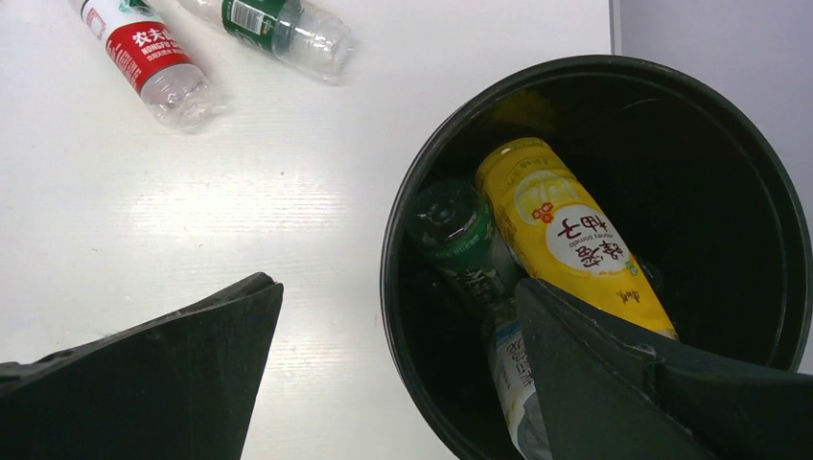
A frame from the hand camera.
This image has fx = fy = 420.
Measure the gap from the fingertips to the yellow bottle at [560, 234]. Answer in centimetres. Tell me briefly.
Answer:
The straight-line distance between the gripper tips and the yellow bottle at [560, 234] is 15 centimetres.
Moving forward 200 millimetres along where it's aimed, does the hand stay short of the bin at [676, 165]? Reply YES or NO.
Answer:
NO
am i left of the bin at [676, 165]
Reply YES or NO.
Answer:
YES
